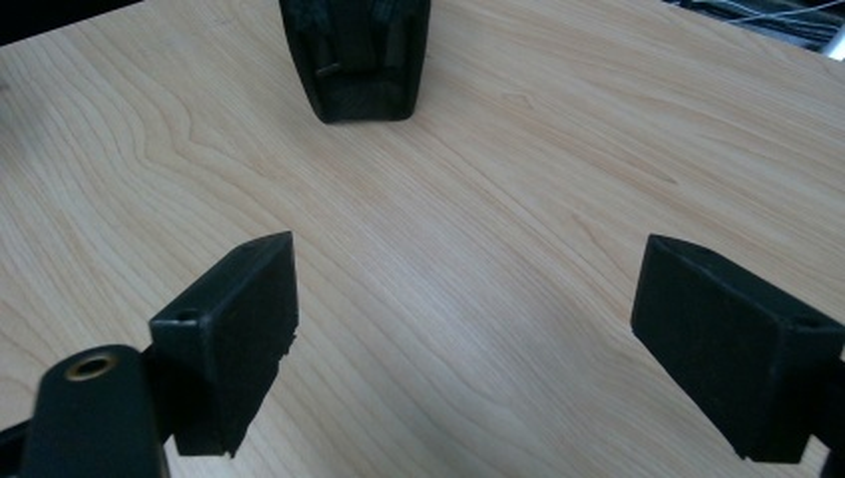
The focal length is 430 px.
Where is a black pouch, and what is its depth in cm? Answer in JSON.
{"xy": [355, 52], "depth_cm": 21.7}
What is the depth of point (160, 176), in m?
0.232
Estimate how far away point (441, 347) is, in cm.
17.1
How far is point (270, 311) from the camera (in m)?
0.080
